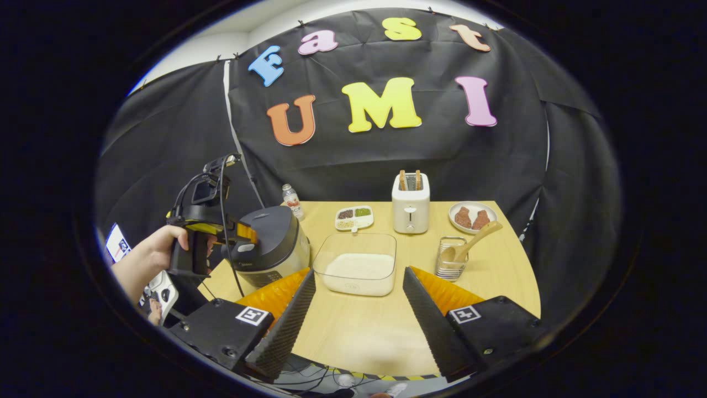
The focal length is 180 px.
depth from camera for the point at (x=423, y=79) 24.3 inches
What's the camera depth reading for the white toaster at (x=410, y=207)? 21.9 inches
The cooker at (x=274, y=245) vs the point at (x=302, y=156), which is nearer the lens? The cooker at (x=274, y=245)
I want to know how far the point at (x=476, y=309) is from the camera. 2.3 inches
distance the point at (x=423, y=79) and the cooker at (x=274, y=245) 38.3 inches
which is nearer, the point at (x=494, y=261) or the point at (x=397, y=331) The point at (x=397, y=331)
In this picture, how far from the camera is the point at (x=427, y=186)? 23.6 inches
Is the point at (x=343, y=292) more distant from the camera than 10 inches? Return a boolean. True
